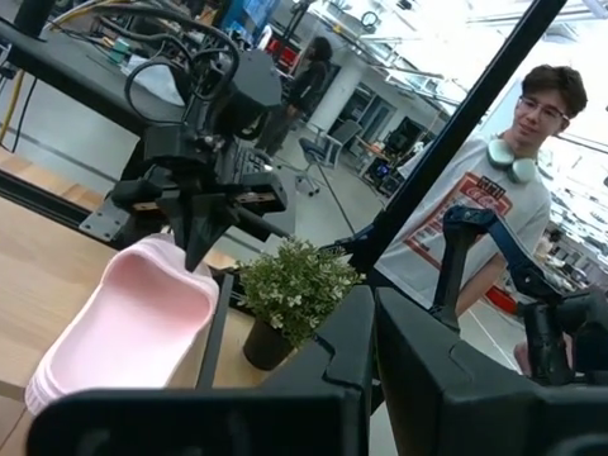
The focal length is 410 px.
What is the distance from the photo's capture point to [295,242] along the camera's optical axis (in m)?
0.62

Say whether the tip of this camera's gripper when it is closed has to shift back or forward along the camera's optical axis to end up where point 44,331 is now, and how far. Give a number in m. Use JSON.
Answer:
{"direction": "forward", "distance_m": 0.211}

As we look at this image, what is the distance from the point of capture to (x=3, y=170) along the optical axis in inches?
27.82

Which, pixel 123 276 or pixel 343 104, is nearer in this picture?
pixel 123 276

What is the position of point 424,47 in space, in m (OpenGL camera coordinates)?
(1.346, 2.004, -4.462)

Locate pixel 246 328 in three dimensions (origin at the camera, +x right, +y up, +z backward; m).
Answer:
(-0.098, -0.174, -0.716)

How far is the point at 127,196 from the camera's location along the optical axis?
0.46 m

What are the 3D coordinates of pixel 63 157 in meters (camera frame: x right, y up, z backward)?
(-1.525, 0.449, -2.735)

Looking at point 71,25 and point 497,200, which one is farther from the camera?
point 497,200

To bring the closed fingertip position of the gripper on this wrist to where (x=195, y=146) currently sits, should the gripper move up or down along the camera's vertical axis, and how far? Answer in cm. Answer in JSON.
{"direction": "up", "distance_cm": 9.9}

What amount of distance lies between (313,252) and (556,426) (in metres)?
0.57

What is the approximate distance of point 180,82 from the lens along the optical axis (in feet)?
3.76

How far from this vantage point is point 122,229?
0.72 metres

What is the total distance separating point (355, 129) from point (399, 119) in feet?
1.73

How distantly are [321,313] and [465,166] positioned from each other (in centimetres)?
102.6

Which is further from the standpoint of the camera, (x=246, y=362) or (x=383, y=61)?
(x=383, y=61)

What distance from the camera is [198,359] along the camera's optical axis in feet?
1.23

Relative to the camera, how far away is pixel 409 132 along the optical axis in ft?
15.44

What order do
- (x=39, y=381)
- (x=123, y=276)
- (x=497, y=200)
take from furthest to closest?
(x=497, y=200)
(x=123, y=276)
(x=39, y=381)

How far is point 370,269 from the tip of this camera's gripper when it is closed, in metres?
0.65

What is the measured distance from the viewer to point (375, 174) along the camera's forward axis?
16.032 feet

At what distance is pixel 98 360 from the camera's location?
0.943ft

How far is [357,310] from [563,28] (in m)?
4.59

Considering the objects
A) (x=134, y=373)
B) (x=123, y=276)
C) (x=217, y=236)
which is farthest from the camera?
(x=217, y=236)

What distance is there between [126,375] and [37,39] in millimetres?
951

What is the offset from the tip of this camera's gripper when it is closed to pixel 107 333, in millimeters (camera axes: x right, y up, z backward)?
(-165, -58, -207)

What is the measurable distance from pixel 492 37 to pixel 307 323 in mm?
4690
